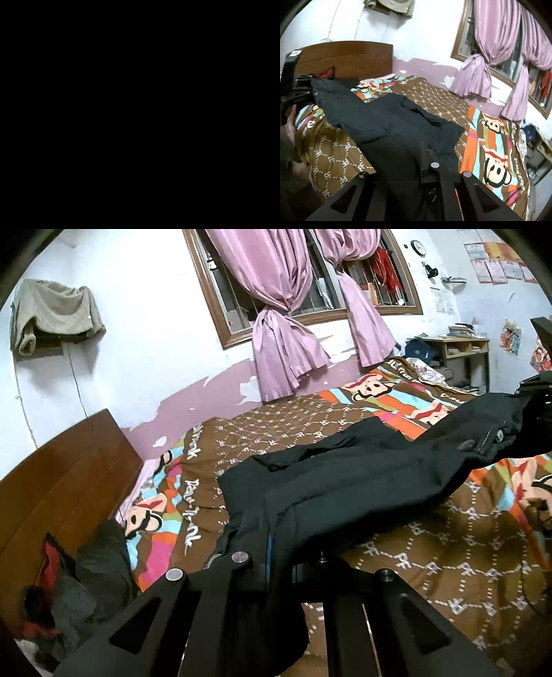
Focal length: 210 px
Relative to the camera, the brown patterned bedspread at (304, 422) sits at a depth of 33.4 in.
In the comparison between the spot at pixel (217, 412) and the spot at pixel (197, 535), the closer to the camera is the spot at pixel (197, 535).
The extra depth of the spot at pixel (149, 461) over the spot at pixel (371, 552) is 37.0 in.
The spot at pixel (206, 524) lies at a distance from the brown patterned bedspread at (304, 422) of about 21.6 in.
